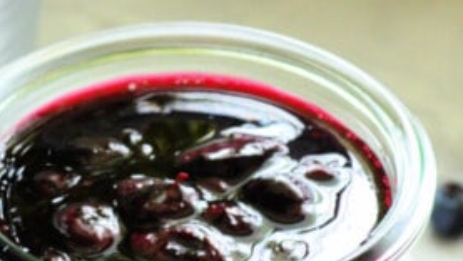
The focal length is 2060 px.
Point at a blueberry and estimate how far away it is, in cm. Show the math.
Pixel: (181, 246)
Edges: (131, 241), (226, 251)
Apparent size = √((226 - 131)² + (251 - 241)²) = 96 px
Real size ≈ 1.7 cm
Distance = focal length · real size / apparent size = 2060 · 1.7 / 96 = 36.5 cm
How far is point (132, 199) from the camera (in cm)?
37.0
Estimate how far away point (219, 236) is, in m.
0.364
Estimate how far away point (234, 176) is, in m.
0.378
